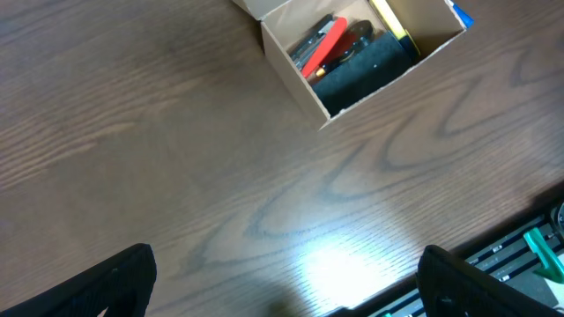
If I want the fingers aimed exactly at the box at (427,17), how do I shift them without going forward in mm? right 175 millimetres, up 75 millimetres
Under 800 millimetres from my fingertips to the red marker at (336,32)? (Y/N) Y
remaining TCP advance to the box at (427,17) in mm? 316 millimetres
